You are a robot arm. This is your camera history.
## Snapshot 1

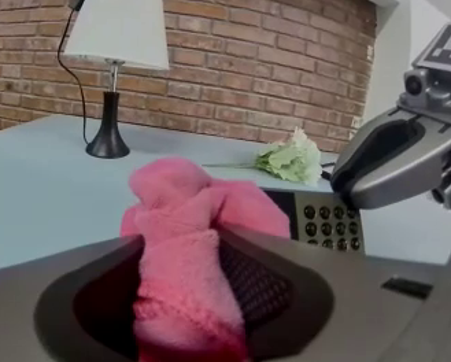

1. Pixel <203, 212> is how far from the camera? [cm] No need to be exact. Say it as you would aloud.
Nine centimetres
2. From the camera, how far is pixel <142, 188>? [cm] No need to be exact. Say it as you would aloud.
Nine centimetres
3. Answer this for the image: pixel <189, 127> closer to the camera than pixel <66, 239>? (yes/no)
No
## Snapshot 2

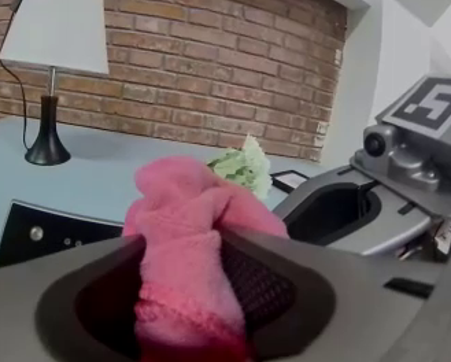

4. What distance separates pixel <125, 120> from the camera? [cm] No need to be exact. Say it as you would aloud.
Sixty-one centimetres
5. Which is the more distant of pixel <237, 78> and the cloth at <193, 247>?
Pixel <237, 78>
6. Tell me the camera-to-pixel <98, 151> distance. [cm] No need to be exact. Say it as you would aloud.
Forty-four centimetres
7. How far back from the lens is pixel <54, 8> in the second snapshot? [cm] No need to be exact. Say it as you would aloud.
Seventeen centimetres
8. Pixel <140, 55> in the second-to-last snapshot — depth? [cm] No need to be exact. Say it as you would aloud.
Twenty-seven centimetres
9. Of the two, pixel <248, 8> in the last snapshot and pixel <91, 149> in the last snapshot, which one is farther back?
Pixel <248, 8> in the last snapshot
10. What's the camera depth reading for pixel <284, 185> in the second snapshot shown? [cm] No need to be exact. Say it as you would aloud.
Fifty-one centimetres
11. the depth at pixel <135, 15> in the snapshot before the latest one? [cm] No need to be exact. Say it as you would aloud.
Twenty-five centimetres
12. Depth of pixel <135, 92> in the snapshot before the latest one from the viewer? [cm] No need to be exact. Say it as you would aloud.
Sixty-one centimetres
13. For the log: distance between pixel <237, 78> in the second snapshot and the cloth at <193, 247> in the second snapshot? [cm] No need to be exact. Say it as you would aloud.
Sixty-nine centimetres
